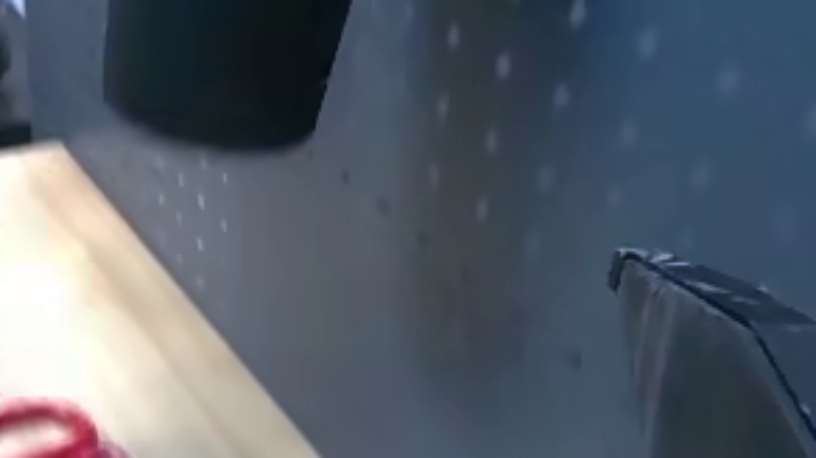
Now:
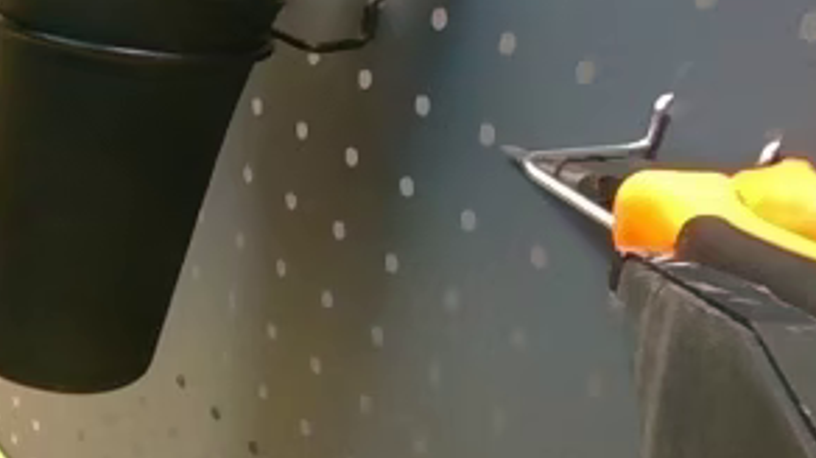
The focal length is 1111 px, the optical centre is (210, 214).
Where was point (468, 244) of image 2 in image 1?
out of view
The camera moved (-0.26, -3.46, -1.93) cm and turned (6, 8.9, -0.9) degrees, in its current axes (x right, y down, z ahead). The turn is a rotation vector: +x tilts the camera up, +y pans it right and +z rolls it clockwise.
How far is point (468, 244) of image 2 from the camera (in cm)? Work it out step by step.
Same point in image 1: out of view, so can't triangulate
Depth by eye ≈ 29.8 cm
